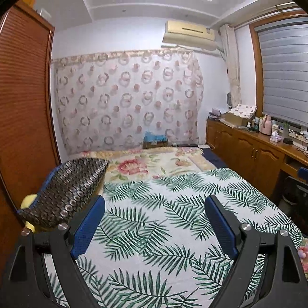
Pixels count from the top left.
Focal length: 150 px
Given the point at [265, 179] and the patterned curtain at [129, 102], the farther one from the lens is the patterned curtain at [129, 102].
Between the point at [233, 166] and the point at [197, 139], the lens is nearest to the point at [233, 166].
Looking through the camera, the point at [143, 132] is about 2.20 meters away.
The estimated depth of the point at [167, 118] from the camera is 2.18 meters.
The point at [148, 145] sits 2.04 meters from the camera.
